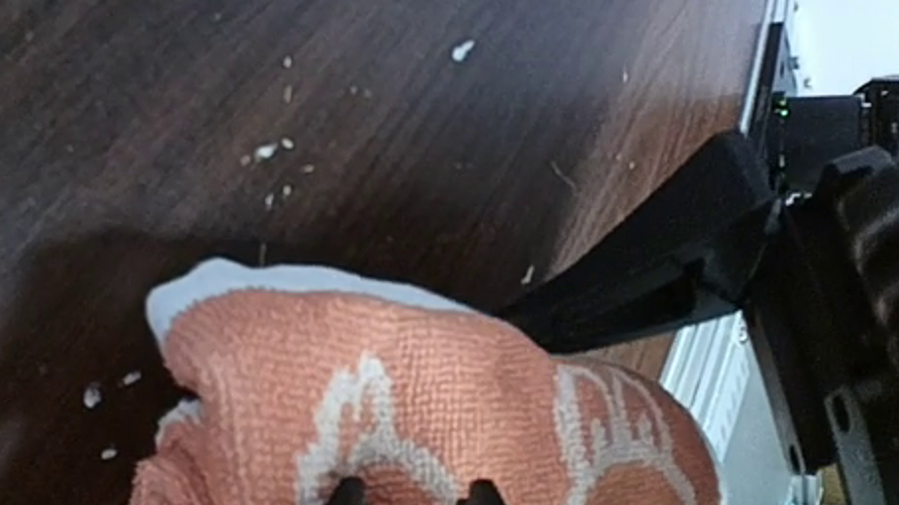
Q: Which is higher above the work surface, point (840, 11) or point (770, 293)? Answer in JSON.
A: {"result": "point (770, 293)"}
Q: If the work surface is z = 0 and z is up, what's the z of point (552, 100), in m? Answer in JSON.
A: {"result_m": 0.00}
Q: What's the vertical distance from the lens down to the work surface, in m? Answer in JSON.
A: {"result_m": 0.10}
